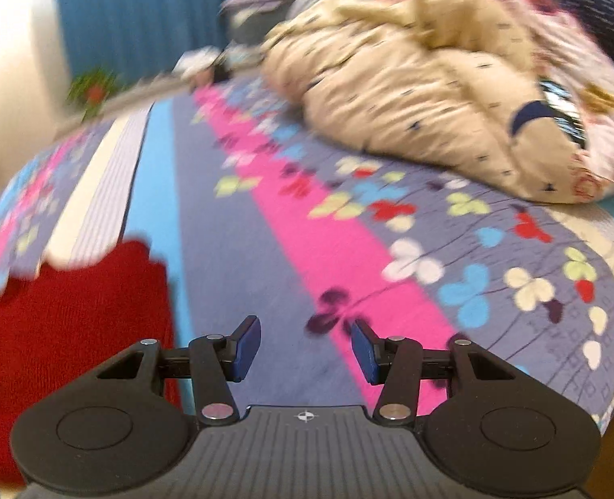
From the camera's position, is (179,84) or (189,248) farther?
(179,84)

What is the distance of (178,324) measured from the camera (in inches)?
11.04

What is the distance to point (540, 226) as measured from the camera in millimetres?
341

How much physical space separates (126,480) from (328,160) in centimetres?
55.9

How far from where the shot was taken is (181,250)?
371 mm

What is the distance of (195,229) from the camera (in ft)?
1.33

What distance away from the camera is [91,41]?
147.5 cm

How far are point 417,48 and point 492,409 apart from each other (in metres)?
0.59

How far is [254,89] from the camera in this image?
1130mm

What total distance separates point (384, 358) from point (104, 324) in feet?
0.96

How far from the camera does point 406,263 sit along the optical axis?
1.060 ft

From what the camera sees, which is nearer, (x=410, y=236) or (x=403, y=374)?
(x=403, y=374)

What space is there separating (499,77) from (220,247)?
51.8 cm

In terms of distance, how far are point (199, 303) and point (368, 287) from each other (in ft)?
0.58

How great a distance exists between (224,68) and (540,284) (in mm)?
1988

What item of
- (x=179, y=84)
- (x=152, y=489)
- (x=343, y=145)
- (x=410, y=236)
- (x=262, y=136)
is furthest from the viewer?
(x=179, y=84)

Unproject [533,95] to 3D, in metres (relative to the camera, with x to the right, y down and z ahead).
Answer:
(0.363, -0.249, 0.331)

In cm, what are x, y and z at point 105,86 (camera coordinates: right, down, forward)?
(-138.7, -112.8, 150.1)

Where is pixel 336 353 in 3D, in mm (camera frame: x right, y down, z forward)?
(26, 89, 247)

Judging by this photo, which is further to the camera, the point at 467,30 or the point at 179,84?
the point at 179,84

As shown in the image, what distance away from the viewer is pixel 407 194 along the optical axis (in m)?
0.43

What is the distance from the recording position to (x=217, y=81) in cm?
164.3

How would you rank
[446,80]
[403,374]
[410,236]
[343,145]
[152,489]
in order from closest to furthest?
1. [152,489]
2. [403,374]
3. [410,236]
4. [446,80]
5. [343,145]
